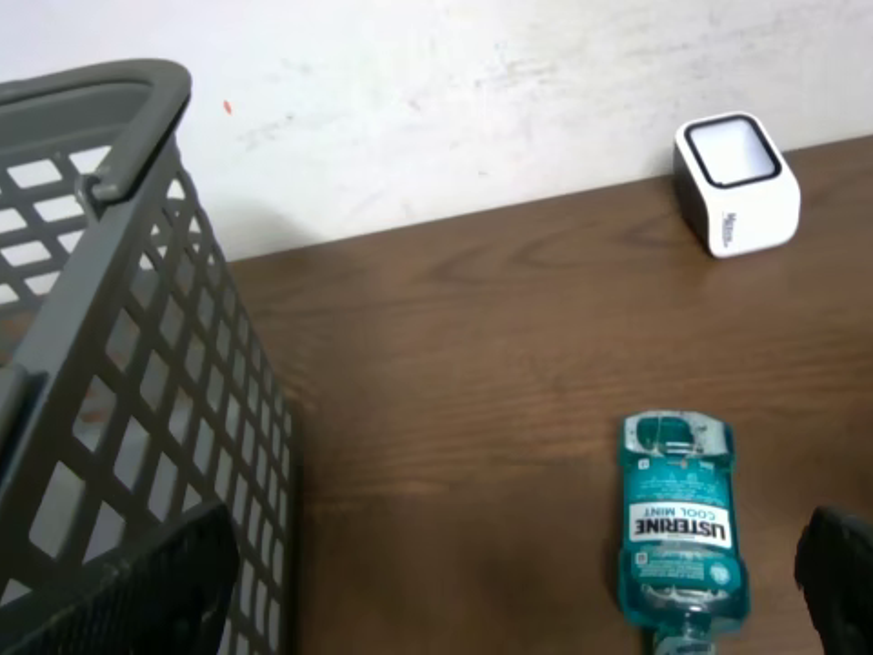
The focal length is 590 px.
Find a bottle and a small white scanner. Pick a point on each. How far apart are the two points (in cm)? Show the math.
Bottle: at (682, 592), depth ≈ 31.6 cm
Small white scanner: at (735, 182), depth ≈ 53.2 cm
Gap across the image ≈ 29.4 cm
Depth gap = 53.2 - 31.6 = 21.6 cm
Distance = sqrt(gap across the image^2 + depth gap^2) = sqrt(29.4^2 + 21.6^2) = 36.5 cm
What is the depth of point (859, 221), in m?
0.569
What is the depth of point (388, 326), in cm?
55.6
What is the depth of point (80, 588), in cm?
6.9
